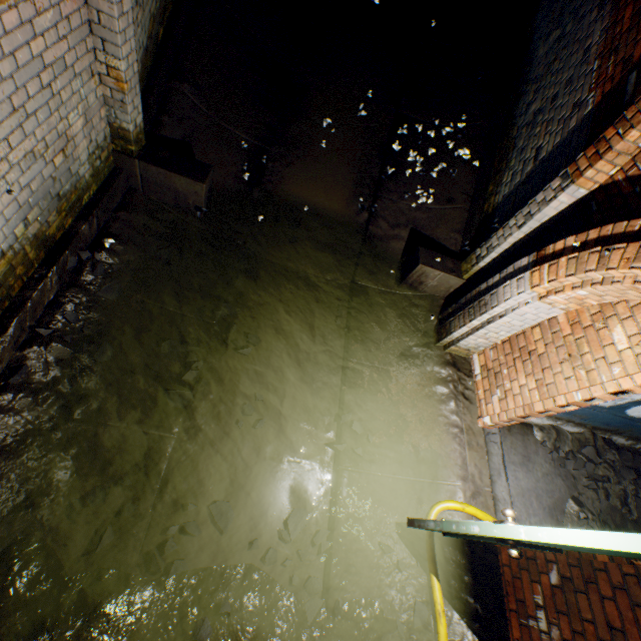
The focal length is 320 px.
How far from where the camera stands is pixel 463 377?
4.09 m

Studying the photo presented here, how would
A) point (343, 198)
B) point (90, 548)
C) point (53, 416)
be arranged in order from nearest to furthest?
point (90, 548) → point (53, 416) → point (343, 198)

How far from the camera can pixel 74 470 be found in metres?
2.58

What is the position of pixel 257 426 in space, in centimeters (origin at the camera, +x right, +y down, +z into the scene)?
(-66, 111, 337)

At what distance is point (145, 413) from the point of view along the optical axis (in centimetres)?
299

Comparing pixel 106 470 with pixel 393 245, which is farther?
pixel 393 245

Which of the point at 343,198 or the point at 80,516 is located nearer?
the point at 80,516

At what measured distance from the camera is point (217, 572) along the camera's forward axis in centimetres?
268

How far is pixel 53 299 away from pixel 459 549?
444cm

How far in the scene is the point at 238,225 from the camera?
14.1ft

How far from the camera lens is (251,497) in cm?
309

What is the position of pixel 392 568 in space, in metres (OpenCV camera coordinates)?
(0.68, 2.36, 3.05)

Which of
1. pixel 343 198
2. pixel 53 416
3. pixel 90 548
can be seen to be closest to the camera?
pixel 90 548

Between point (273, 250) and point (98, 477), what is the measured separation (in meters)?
3.18

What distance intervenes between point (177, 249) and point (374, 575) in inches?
158

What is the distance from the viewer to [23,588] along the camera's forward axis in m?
2.12

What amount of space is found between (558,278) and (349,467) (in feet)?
8.85

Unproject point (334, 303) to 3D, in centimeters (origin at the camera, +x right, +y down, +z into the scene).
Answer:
(19, -23, 454)

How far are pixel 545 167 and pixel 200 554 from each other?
5402mm

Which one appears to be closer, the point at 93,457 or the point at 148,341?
the point at 93,457

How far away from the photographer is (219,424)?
3297 millimetres

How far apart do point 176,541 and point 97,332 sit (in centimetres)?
200

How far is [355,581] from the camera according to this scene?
9.65ft
